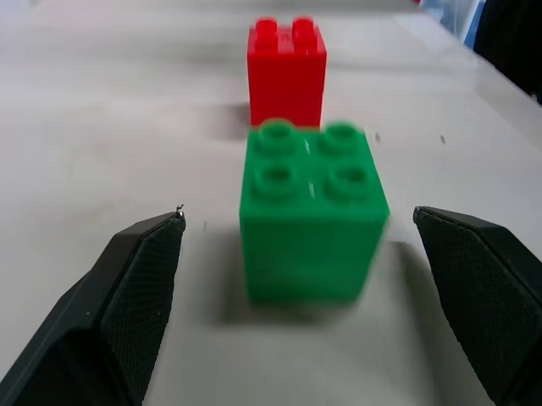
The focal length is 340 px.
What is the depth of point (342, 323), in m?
0.09
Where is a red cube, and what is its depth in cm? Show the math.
Position in the image: (286, 72)
Opposite edges: (248, 73), (325, 73)
Apparent size = 325 - 248 = 77 px
True size ≈ 3.0 cm
Depth = focal length × true size / apparent size = 340 × 3.0 / 77 = 13.2 cm
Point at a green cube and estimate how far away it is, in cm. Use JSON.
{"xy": [312, 222], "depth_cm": 7.1}
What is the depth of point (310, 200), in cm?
7.3
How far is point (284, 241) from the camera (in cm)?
7.5
